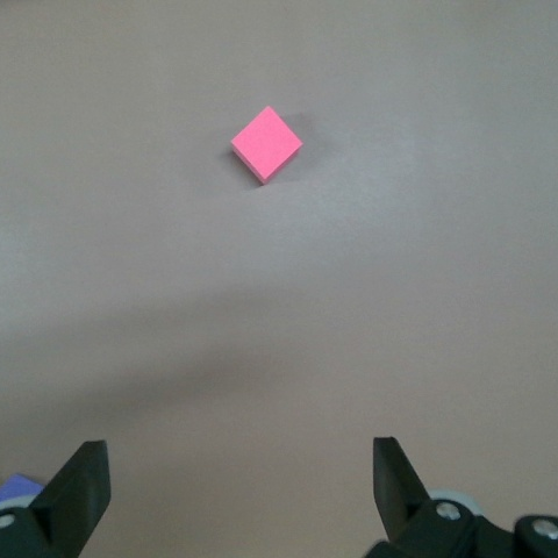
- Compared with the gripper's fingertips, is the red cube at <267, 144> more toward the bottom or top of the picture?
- top
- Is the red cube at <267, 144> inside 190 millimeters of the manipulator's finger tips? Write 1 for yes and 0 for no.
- 0
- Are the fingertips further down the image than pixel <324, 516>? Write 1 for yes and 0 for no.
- 0
